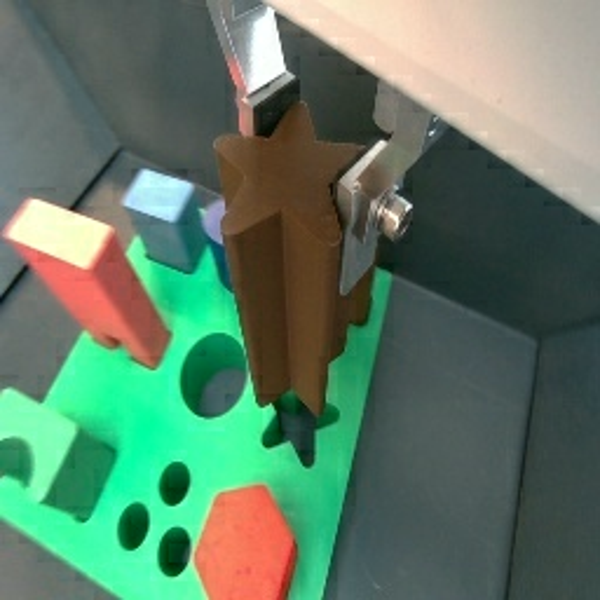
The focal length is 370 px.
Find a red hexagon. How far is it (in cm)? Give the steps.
Position in the image: (244, 547)
Opposite edges: (200, 542), (294, 542)
Apparent size = 294 - 200 = 94 px
True size ≈ 4.7 cm
Distance from the camera = focal length * true size / apparent size = 370 * 4.7 / 94 = 18.5 cm
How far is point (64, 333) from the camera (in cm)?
35.9
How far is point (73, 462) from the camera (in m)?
0.216
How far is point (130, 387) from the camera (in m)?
0.276
